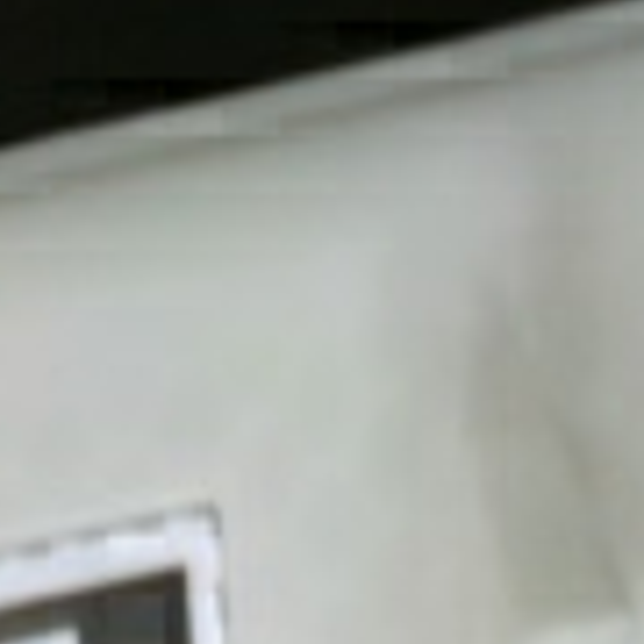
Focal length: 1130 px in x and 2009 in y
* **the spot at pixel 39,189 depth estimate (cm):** 9
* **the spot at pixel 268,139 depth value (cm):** 9
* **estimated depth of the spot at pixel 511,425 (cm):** 10
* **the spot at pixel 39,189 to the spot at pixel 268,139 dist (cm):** 2
